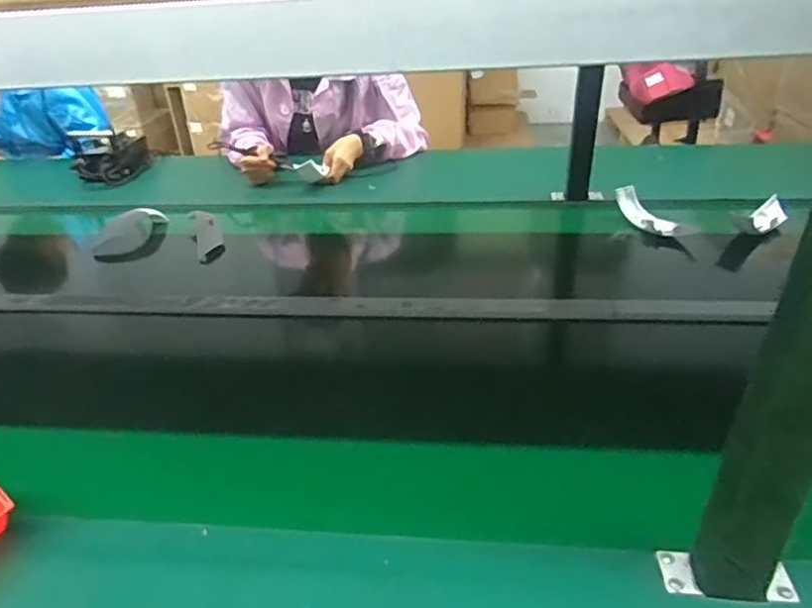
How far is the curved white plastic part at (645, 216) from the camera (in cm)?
112.9
